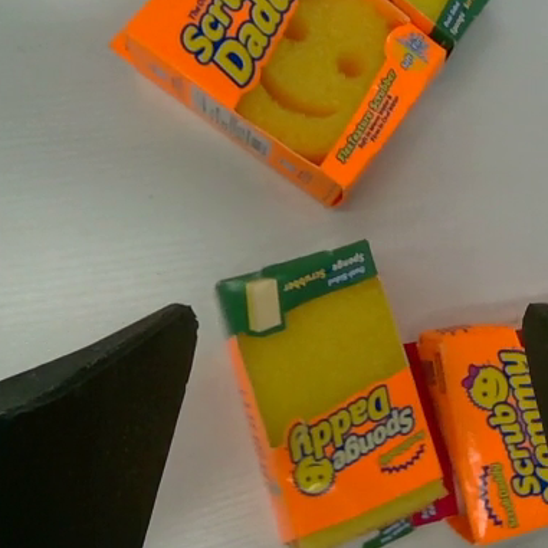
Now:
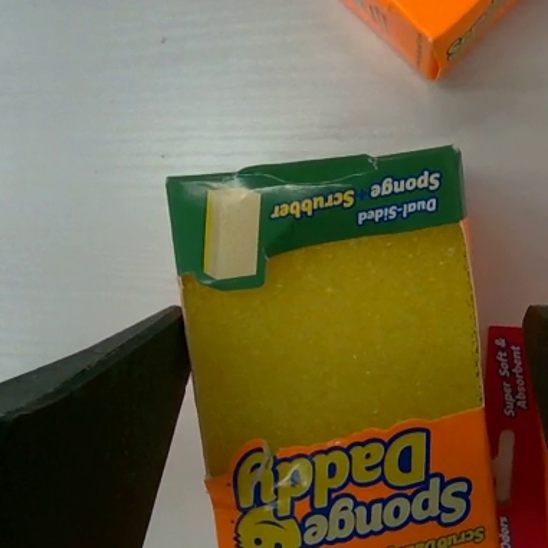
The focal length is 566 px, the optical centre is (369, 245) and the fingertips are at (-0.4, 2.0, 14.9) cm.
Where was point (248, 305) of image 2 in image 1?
[277, 342]
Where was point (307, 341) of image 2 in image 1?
[311, 354]
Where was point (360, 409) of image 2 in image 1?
[348, 384]
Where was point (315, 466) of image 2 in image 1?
[331, 424]
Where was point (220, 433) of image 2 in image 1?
[274, 421]
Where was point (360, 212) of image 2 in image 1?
[329, 279]
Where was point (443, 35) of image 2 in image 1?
[349, 185]
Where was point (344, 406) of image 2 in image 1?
[339, 385]
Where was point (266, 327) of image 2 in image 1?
[288, 352]
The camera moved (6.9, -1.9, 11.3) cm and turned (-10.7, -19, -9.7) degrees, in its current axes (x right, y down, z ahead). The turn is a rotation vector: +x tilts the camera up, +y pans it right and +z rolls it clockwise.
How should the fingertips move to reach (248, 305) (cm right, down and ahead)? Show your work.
Match in image 1: (277, 342)
Lens distortion: small
With the camera's turn undone = (277, 342) rotated by (10.7, 19, 9.7) degrees = (460, 234)
Shift in x = 460 − 248 = 212 px
Pixels from centre = 460 − 369 = 91 px
Depth = (focal length × move right − pixels from centre × move ahead) ÷ shift = (566 × 6.9 − 91 × 11.3) ÷ 212 = (3905.4 − 1028.3) ÷ 212 = 2877.1 ÷ 212 = 13.6 cm
Right of the camera = (x − centre x) × depth ÷ focal length = (248 − 369) × 13.6 ÷ 566 = -2.9 cm
Down from the camera = (y − centre y) × depth ÷ focal length = (305 − 245) × 13.6 ÷ 566 = 1.4 cm
Offset = (right, down, depth) − fingertips = (-2.9, 1.4, 13.6) − (-0.4, 2.0, 14.9) = (-2.5, -0.6, -1.3) cm
Between the fingers? maybe
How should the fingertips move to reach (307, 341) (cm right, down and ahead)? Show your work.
Match in image 1: (311, 354)
Lens distortion: small
With the camera's turn undone = (311, 354) rotated by (10.7, 19, 9.7) degrees = (491, 252)
Shift in x = 491 − 307 = 184 px
Pixels from centre = 491 − 369 = 122 px
Depth = (focal length × move right − pixels from centre × move ahead) ÷ shift = (566 × 6.9 − 122 × 11.3) ÷ 184 = (3905.4 − 1378.6) ÷ 184 = 2526.8 ÷ 184 = 13.7 cm
Right of the camera = (x − centre x) × depth ÷ focal length = (307 − 369) × 13.7 ÷ 566 = -1.5 cm
Down from the camera = (y − centre y) × depth ÷ focal length = (341 − 245) × 13.7 ÷ 566 = 2.3 cm
Offset = (right, down, depth) − fingertips = (-1.5, 2.3, 13.7) − (-0.4, 2.0, 14.9) = (-1.1, 0.3, -1.2) cm
Between the fingers? yes
